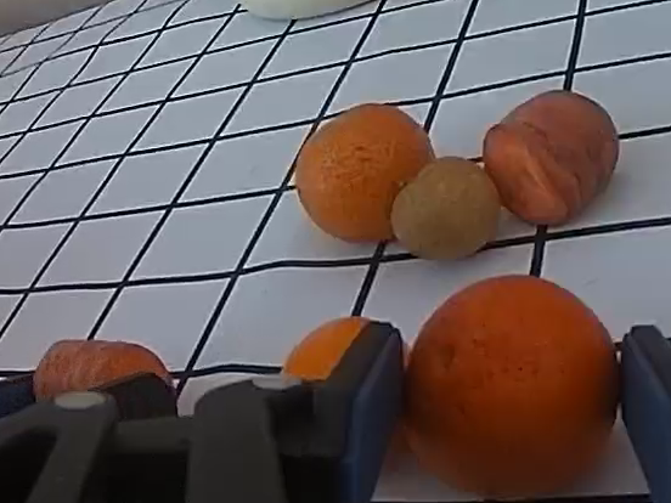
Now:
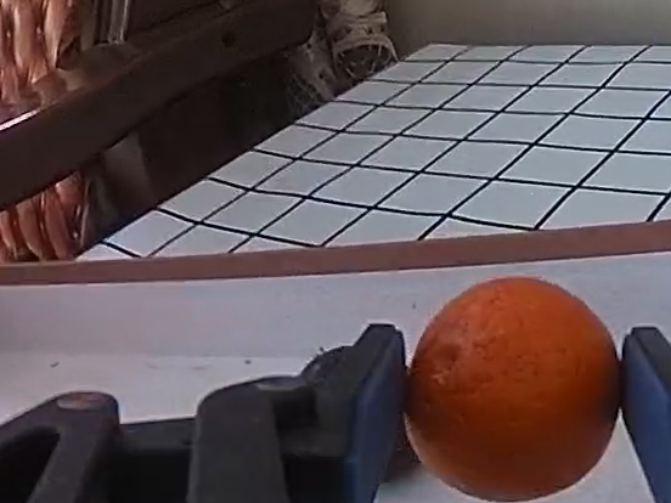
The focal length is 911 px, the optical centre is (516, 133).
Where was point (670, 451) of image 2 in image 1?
on the gripper
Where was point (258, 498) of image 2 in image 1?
on the gripper
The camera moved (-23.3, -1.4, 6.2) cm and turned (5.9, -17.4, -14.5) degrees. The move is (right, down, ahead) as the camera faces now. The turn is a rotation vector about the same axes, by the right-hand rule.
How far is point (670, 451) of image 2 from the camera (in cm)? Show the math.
In image 1: it moves with the camera, so can't triangulate
Depth ≈ 9.9 cm
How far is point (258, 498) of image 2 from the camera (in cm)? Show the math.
In image 1: it moves with the camera, so can't triangulate
Depth ≈ 7.1 cm
